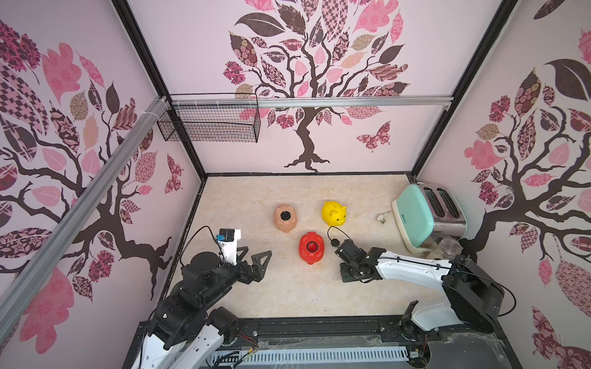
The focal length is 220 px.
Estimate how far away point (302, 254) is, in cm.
84.4
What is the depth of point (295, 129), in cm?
108.3
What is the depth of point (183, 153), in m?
1.098
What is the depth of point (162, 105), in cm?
85.7
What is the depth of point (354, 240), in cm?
98.1
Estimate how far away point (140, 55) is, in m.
0.779
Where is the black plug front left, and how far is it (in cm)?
(285, 215), 95.1 cm
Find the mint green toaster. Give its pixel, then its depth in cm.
(426, 215), 85.1 cm
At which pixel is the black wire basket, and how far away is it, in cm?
(234, 124), 82.7 cm
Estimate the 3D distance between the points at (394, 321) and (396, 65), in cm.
94.2
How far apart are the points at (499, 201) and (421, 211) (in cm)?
23.7
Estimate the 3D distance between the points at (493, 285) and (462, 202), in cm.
55.4
